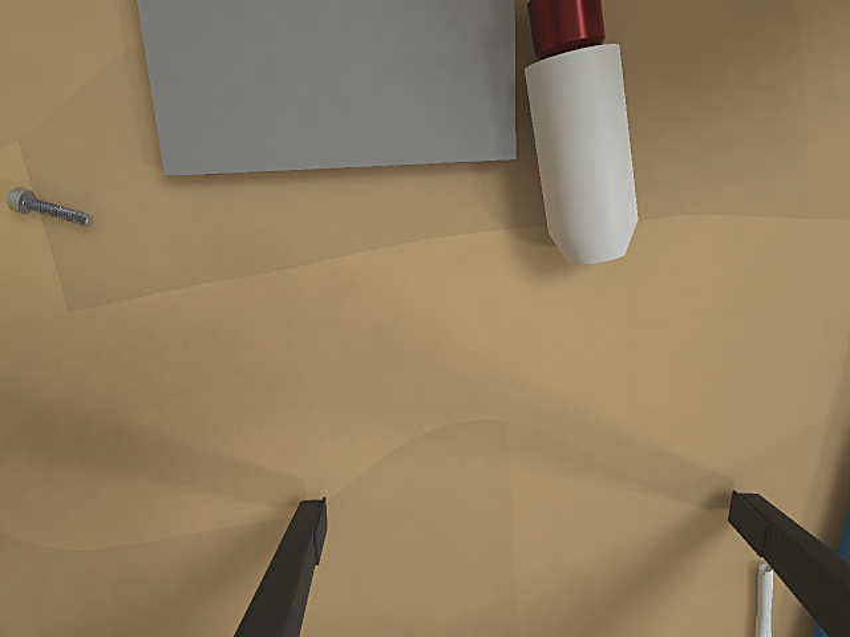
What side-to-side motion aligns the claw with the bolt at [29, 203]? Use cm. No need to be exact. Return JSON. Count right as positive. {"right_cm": -12}
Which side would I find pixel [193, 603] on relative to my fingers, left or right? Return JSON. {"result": "left"}
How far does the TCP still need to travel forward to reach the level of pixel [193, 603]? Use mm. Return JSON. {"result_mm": 5}
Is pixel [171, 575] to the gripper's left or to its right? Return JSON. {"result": "left"}
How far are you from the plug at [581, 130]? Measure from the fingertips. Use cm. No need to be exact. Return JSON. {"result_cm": 9}
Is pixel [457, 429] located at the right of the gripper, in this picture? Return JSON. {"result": false}
